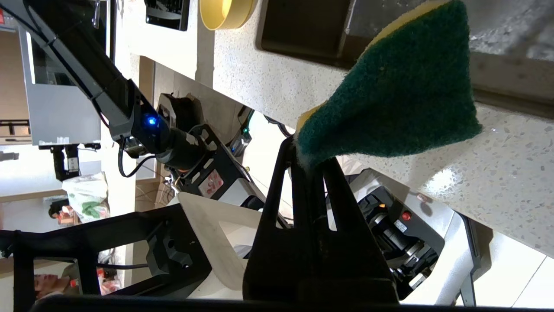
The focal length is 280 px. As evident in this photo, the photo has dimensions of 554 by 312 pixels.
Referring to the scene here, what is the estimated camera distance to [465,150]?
257 millimetres

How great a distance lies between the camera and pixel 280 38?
0.52m

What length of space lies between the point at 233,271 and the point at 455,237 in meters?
0.78

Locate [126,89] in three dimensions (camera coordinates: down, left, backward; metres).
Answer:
(-0.118, 0.267, -0.492)

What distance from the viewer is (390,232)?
99.3 cm

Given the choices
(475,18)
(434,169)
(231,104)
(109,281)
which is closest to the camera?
(434,169)

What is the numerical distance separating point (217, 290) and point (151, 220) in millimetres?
102

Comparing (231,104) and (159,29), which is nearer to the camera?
(159,29)

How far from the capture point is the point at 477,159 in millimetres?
250

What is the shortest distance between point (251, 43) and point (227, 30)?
8.9 cm

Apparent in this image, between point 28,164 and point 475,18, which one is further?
point 28,164

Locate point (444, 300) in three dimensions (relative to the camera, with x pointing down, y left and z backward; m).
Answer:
(0.443, -0.517, -0.849)

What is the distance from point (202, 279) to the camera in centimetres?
26.5

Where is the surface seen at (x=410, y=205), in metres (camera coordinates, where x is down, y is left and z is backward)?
(0.159, -0.436, -0.906)

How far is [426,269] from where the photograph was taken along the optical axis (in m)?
0.96

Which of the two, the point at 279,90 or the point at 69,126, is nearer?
the point at 279,90

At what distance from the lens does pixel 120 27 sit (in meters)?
1.14

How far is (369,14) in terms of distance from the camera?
1.789 ft

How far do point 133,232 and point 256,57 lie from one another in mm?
335

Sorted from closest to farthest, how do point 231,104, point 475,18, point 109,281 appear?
1. point 475,18
2. point 109,281
3. point 231,104

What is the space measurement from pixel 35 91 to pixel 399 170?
1.80 metres

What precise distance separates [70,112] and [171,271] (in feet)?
5.60

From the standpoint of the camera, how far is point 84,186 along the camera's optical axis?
154.3cm
